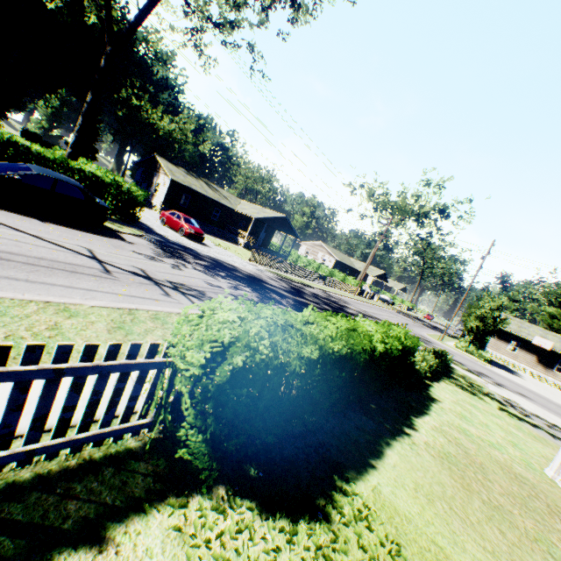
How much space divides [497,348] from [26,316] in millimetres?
49133

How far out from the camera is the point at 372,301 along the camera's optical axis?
155 feet

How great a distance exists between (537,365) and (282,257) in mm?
37123

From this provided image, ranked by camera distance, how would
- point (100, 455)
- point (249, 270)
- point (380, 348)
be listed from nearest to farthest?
point (100, 455)
point (380, 348)
point (249, 270)

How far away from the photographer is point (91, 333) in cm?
473

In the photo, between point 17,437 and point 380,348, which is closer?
point 17,437

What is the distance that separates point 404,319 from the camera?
3988 centimetres

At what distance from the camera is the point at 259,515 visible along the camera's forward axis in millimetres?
3037

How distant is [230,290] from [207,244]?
14.4m

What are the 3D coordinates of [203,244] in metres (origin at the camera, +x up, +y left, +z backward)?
(3.15, 6.64, -24.28)

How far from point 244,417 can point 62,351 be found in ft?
6.47

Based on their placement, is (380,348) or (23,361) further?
(380,348)

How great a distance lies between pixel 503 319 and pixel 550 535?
2987cm

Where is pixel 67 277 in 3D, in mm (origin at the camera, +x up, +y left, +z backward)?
(73, 5053, -6641)

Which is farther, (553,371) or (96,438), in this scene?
(553,371)

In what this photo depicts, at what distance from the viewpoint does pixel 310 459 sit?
4.21m

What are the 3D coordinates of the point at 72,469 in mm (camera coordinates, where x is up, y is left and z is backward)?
(-1810, 1995, -2688)

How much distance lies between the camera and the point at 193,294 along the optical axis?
9461 mm

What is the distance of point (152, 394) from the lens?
3.18m

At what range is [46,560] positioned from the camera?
2.04m

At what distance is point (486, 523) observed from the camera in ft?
14.9

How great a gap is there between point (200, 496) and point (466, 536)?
3994 millimetres

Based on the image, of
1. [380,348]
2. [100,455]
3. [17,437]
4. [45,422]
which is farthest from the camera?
[380,348]
